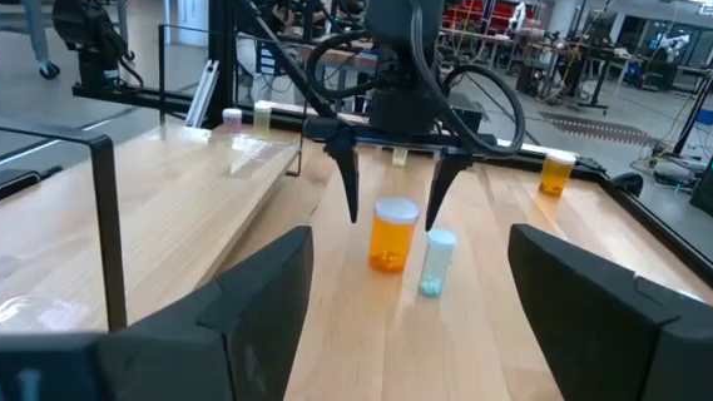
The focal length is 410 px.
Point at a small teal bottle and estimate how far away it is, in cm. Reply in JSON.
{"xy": [441, 239], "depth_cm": 36.6}
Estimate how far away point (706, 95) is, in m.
3.533
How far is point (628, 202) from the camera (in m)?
0.666
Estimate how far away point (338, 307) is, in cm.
35.0
